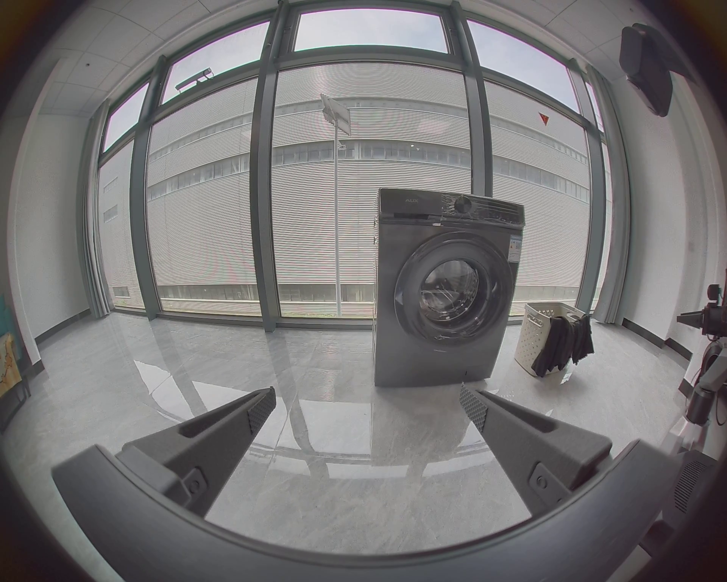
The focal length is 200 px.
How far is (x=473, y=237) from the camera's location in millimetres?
634

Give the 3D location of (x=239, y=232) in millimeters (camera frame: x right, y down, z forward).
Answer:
(-912, -431, 1279)

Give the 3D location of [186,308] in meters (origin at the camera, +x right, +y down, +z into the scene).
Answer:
(-1.669, 0.171, 1.462)

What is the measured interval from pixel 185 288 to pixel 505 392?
8.004ft

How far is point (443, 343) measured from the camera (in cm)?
76.1

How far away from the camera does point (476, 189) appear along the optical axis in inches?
44.19

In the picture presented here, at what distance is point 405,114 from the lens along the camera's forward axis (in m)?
1.025

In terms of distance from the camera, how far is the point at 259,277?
122.0 cm

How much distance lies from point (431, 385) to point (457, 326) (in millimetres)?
311

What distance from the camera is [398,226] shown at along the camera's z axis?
0.632 metres

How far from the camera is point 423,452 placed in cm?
53.5

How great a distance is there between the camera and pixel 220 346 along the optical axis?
1125mm

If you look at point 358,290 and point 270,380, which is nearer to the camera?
point 270,380

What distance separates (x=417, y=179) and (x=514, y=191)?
30.55 inches

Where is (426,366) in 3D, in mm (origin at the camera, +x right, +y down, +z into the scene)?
(277, 332, 797)

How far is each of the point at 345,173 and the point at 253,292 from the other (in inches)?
43.52

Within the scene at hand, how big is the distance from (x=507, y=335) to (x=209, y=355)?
206.3cm

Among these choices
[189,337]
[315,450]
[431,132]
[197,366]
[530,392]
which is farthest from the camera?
[189,337]

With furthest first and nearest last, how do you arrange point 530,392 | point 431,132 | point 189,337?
1. point 189,337
2. point 431,132
3. point 530,392

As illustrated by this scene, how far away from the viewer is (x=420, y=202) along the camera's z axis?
0.604m

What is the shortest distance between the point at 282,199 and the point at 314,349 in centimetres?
102.5

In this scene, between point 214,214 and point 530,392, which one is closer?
point 530,392
